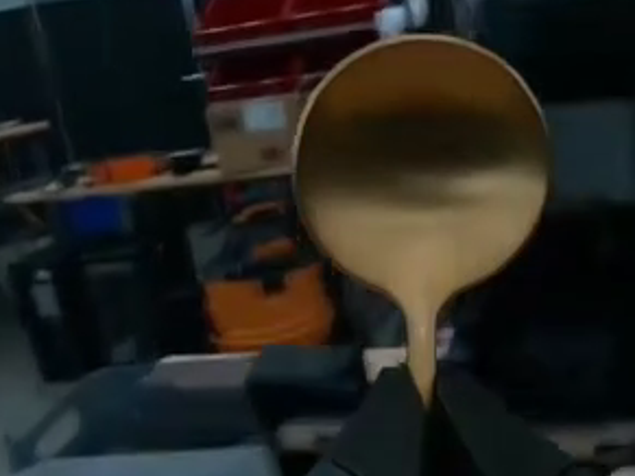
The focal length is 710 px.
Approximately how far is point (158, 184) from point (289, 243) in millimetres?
601

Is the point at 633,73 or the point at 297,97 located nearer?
the point at 633,73

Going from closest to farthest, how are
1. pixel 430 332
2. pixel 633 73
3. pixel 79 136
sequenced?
pixel 430 332 → pixel 633 73 → pixel 79 136

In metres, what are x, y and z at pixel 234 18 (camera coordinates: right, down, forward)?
(-0.410, -1.103, 3.705)

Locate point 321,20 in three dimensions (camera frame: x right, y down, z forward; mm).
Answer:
(30, -1061, 3564)

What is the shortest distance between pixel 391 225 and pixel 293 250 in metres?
2.428

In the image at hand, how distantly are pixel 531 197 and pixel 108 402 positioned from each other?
1.811 feet

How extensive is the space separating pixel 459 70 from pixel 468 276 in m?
0.032

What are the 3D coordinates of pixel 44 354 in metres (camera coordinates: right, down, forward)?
(-1.124, 0.489, 2.986)

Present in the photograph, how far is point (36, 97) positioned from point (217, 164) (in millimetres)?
2353

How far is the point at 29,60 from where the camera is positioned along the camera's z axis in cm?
462.1

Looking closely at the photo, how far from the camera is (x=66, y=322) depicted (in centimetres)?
287.2

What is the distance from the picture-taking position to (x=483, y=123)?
0.112 m

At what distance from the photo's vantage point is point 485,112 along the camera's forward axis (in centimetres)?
11.1

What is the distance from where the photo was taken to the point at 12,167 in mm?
3954

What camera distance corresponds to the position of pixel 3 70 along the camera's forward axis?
4660 mm

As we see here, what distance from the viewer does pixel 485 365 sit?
19.0 centimetres

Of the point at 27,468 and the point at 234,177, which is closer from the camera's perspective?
the point at 27,468

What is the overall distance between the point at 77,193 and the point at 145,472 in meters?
2.644

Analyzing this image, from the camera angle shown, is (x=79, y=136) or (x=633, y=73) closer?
(x=633, y=73)

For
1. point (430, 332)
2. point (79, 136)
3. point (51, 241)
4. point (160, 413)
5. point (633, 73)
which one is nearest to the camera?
point (430, 332)

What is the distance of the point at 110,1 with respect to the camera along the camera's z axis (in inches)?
176.71

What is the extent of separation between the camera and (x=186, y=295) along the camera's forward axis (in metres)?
2.817
